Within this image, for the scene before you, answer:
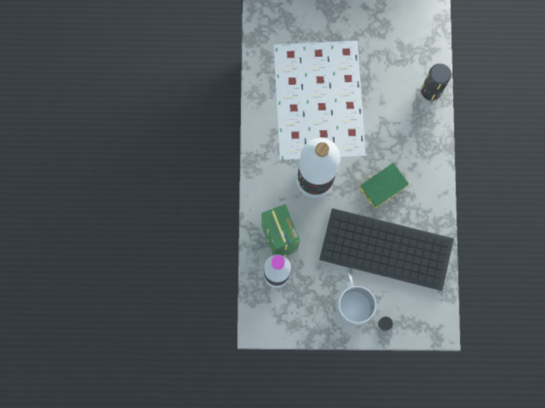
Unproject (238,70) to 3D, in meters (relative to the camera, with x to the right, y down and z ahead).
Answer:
(-0.116, -0.447, 3.287)

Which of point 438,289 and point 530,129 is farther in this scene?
point 530,129

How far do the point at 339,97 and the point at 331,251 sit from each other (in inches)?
15.30

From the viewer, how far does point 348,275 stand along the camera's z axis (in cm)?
226.1

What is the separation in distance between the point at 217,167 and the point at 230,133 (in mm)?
123

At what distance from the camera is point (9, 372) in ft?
10.125

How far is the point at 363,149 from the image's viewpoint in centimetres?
240.2

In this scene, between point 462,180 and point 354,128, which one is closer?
point 354,128

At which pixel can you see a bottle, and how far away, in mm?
(318,167), 2127 mm

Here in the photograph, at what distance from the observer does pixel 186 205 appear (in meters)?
3.196

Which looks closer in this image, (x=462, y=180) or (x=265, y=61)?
(x=265, y=61)

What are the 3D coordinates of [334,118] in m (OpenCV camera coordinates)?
(0.152, -0.211, 2.416)

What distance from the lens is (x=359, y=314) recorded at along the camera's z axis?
7.609ft

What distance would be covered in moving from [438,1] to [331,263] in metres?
0.726

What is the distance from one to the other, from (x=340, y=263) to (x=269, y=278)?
8.44 inches

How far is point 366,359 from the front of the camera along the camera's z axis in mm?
3103

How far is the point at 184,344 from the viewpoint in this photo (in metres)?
3.108

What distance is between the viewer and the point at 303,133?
2.408 meters
